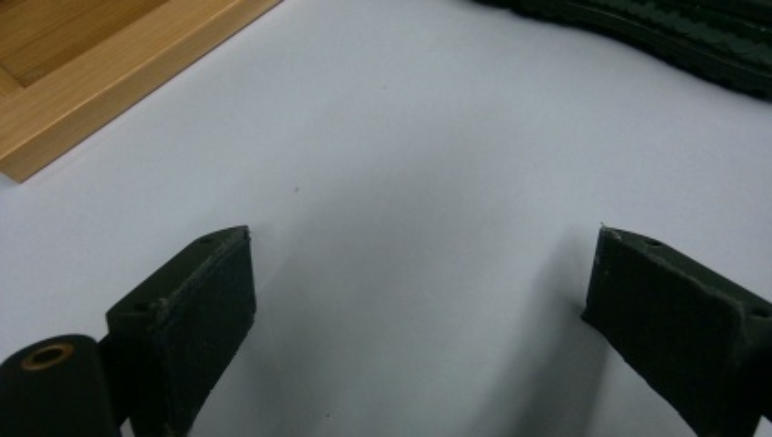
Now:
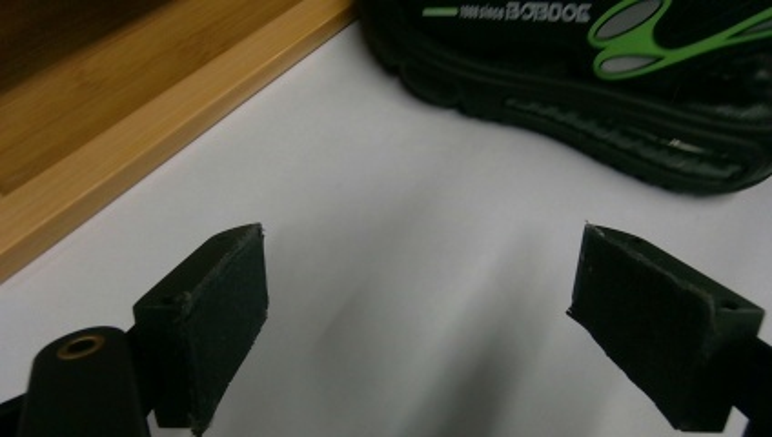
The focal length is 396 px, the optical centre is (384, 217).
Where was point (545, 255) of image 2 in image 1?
[612, 162]
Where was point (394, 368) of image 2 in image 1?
[444, 271]
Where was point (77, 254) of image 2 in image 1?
[101, 149]
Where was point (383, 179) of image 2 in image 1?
[429, 80]
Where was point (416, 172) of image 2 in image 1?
[465, 73]
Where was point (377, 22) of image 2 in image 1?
out of view
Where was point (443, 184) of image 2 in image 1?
[496, 87]
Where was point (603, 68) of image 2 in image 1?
out of view
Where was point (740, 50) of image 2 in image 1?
out of view
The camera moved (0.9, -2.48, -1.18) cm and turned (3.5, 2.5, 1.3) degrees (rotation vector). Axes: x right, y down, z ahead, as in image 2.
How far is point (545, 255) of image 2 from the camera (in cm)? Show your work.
Same point in image 1: (612, 162)
Lens distortion: small
Corrected for the turn = (612, 162) rotated by (-3.5, -2.5, -1.3) degrees = (587, 183)
Shift in y = 183 − 255 = -72 px
Pixels from centre = 183 − 217 = -34 px
Depth = (focal length × move down − pixels from centre × move ahead) ÷ shift = (396 × (-2.48) − (-34) × (-1.18)) ÷ (-72) = (-982.08 − 40.12) ÷ (-72) = -1022.2 ÷ (-72) = 14.2 cm
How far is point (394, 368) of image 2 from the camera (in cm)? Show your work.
Same point in image 1: (444, 271)
Lens distortion: small
Corrected for the turn = (444, 271) rotated by (-3.5, -2.5, -1.3) degrees = (428, 294)
Shift in y = 294 − 368 = -74 px
Pixels from centre = 294 − 217 = 77 px
Depth = (focal length × move down − pixels from centre × move ahead) ÷ shift = (396 × (-2.48) − 77 × (-1.18)) ÷ (-74) = (-982.08 − (-90.86)) ÷ (-74) = -891.22 ÷ (-74) = 12.0 cm
